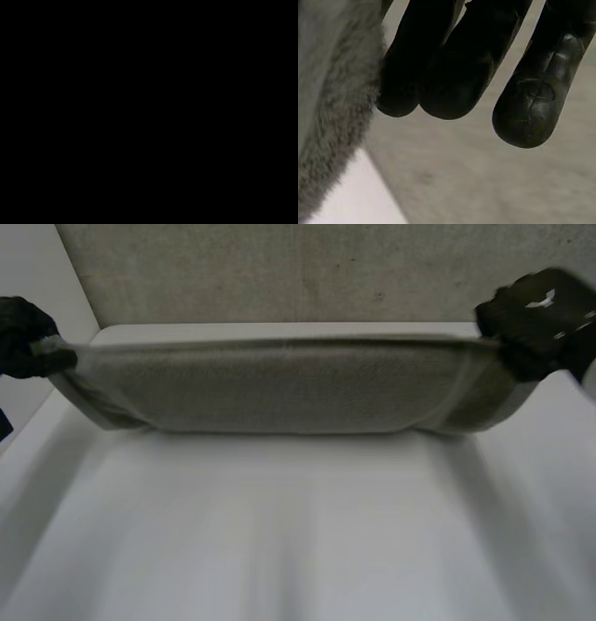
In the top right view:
**Estimate depth: point x=569, y=216. Reply in plain English.**
About 63.0 centimeters from the camera.

**For this image, determine the depth of point x=510, y=168. Reply in plain English.**
66.1 centimeters or so.

**Can you tell how far point x=595, y=186 is from the camera? Reply in plain English.**
62.2 centimeters or so.

**Taking depth into account, what's the distance between point x=394, y=144 and point x=403, y=168? Reply in plain English.**
That's roughly 4.6 centimeters.

**Tell me how far into the scene point x=394, y=144 sits, measured from the camera. Reply in plain English.**
It's 72.5 centimeters away.

**Is point x=403, y=168 or is point x=591, y=218 the farther one from the camera? Reply in plain English.**
Probably point x=403, y=168.

**From this vantage point, how far off is point x=356, y=182? Reply in plain English.**
That's 64.2 centimeters.

**Distance, point x=510, y=168 to point x=356, y=182? Reply in plain English.**
It comes to 24.6 centimeters.

